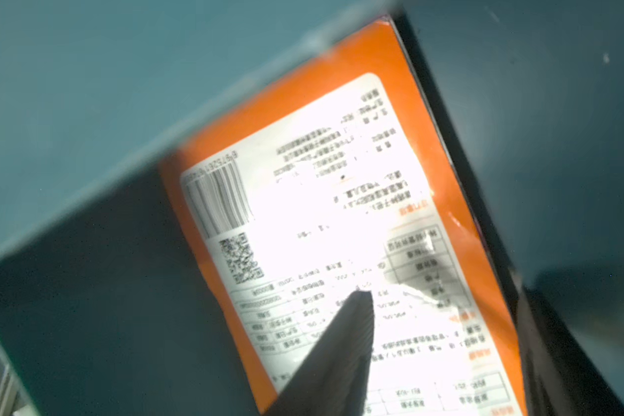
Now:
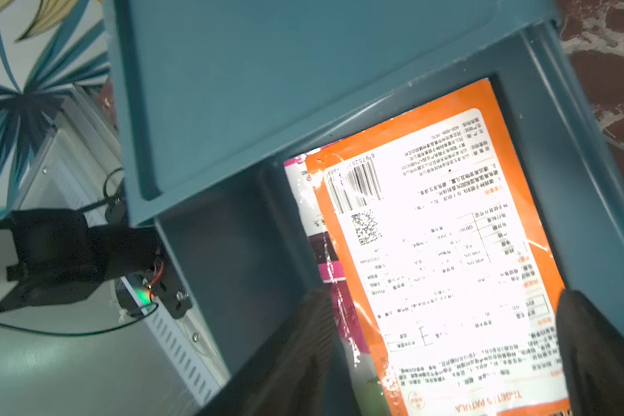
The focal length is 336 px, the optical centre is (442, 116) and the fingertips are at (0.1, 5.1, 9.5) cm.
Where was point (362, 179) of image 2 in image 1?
[225, 189]
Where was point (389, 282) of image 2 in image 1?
[278, 337]
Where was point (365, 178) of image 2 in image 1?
[228, 188]
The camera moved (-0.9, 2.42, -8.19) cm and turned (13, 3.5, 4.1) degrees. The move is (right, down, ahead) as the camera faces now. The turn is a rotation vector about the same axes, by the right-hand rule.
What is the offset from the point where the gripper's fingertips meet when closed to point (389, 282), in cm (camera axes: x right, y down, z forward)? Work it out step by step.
In image 1: (278, 337)
Lens distortion: small
Corrected for the turn = (278, 337) rotated by (-13, -3.5, -4.1) degrees = (236, 496)
Parallax in y = 496 - 282 = 214 px
Pixels from centre = 496 - 116 = 380 px
Depth = (focal length * move down - pixels from centre * move ahead) / parallax = (336 * 2.42 - 380 * (-8.19)) / 214 = (813.12 - (-3112.2)) / 214 = 3925.32 / 214 = 18.3 cm
Right of the camera ~ -2.9 cm
Down from the camera ~ 8.5 cm
From the fingertips = (right, down, depth) - fingertips = (-2.9, 8.5, 18.3) - (0.1, 5.1, 9.5) = (-3.0, 3.4, 8.8) cm
Would closing now pinch that exact spot? no
